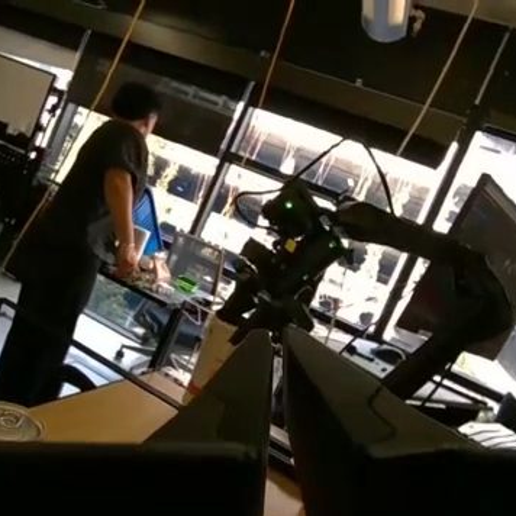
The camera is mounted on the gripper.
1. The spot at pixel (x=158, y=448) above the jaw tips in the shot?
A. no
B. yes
A
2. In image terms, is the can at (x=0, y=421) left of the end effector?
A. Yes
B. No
A
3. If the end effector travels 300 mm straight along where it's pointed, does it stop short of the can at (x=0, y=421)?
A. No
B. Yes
A
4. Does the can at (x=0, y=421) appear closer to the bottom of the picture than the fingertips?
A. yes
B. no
A
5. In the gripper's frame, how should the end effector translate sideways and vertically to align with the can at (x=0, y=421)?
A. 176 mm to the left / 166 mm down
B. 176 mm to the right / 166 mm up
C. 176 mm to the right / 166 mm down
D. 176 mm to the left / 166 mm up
A
